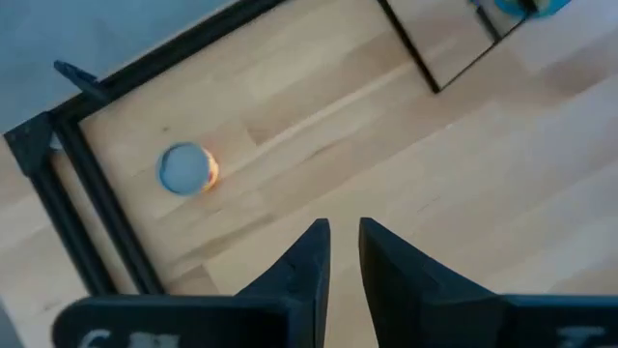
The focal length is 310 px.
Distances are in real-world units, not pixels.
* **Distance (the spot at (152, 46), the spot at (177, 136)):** 119 mm
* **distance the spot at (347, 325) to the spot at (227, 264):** 168 mm
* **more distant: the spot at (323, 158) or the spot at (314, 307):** the spot at (323, 158)
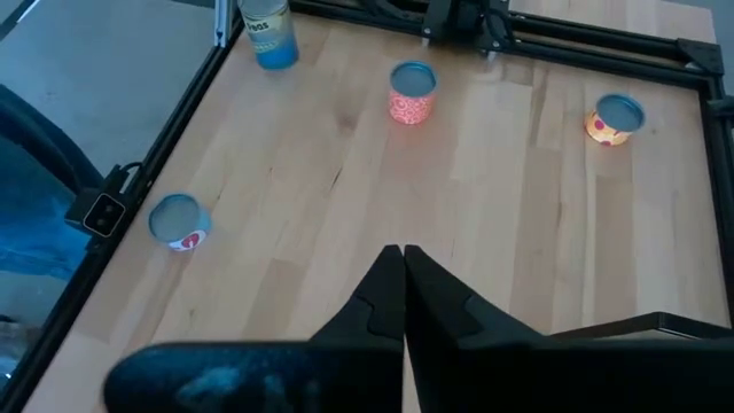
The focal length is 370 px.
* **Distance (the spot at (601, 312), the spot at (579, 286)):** 35 mm
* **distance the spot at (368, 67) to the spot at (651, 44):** 441 mm
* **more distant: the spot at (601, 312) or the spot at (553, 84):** the spot at (553, 84)
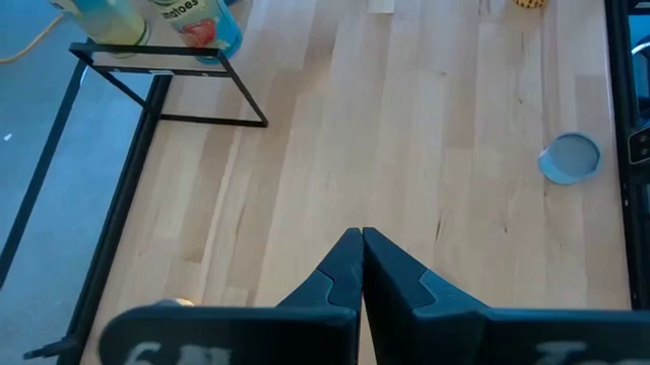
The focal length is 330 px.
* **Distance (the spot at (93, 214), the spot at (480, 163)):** 1653 mm
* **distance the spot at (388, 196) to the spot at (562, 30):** 389 mm
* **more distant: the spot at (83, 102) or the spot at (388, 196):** the spot at (83, 102)
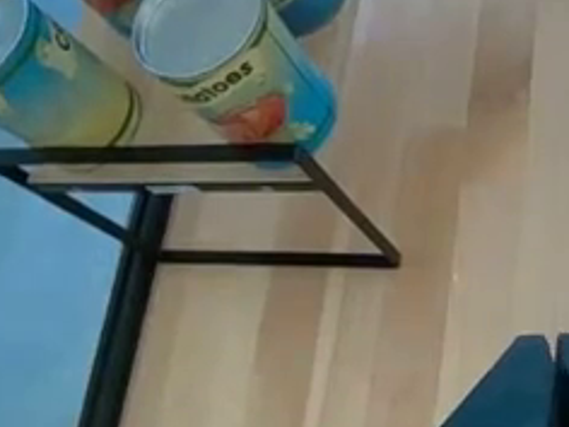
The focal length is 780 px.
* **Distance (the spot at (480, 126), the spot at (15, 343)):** 1440 mm
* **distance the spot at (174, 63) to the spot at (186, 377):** 290 mm
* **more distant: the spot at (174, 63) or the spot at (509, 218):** the spot at (509, 218)
